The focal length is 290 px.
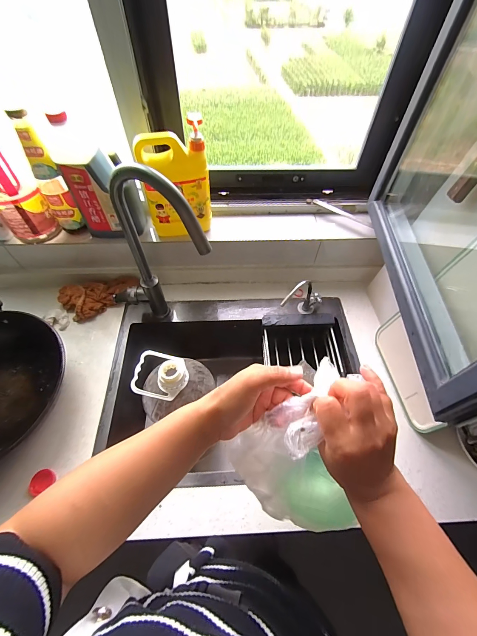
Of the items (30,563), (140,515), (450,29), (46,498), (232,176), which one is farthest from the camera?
(232,176)

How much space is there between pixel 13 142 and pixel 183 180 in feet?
1.102

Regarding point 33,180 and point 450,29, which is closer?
point 450,29

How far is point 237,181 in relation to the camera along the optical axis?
0.779 metres

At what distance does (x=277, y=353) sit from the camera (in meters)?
0.810

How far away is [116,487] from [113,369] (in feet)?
1.481

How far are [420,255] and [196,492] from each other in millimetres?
637

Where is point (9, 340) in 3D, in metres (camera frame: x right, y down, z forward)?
(-0.526, 0.052, 0.655)

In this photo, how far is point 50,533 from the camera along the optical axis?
0.244 meters

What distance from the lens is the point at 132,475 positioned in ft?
0.888

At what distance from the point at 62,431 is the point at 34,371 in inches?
6.65

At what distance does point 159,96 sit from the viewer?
1.978 feet

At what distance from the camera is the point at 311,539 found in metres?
1.129

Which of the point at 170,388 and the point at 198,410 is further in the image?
the point at 170,388

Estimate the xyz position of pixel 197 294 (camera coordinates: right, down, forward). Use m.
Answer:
(-0.117, -0.068, 0.823)

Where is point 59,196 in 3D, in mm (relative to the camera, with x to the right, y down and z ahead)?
(-404, -275, 645)

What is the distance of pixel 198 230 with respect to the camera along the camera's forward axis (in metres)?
0.447

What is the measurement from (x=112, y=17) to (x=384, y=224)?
0.630m

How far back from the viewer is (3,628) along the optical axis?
0.631 feet

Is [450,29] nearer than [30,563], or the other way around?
[30,563]

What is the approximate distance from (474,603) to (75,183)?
2.709 feet

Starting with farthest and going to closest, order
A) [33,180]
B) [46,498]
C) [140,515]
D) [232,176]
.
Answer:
1. [232,176]
2. [33,180]
3. [140,515]
4. [46,498]

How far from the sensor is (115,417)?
2.587ft
